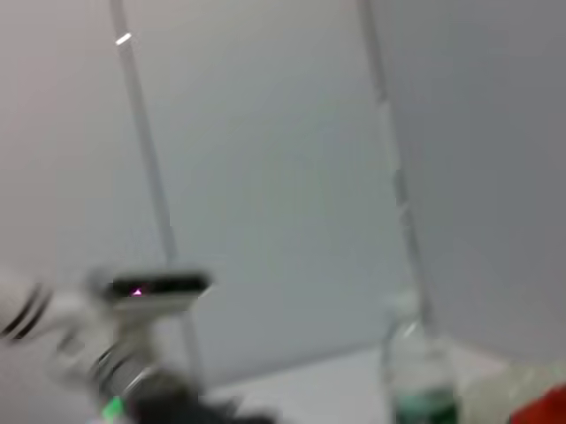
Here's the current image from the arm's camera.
Point 472,56 vs point 330,331: is the first one nearer the camera? (Y/N) Y
How much further from the camera does point 462,130 appear to be than point 399,381? Round it. Answer in a sentence. Along the optical axis, point 462,130 is offset behind point 399,381 by 28 centimeters.
Does the camera see point 544,90 at a greater distance than point 217,369? (Y/N) N
What distance separates point 351,42 from the camera? Round it. Answer in a sentence. Along the camera's viewing axis, point 351,42 is 91 centimeters out.
Kindly provide the distance between point 462,130 and point 330,331. Round it. Answer in a sentence. Between point 462,130 and point 330,331, the distance is 39 centimeters.
Taking depth into account, what's the distance between point 399,381 and point 472,56? Round it. Answer in a sentence. The direct distance between point 399,381 and point 472,56 works out to 43 centimeters.
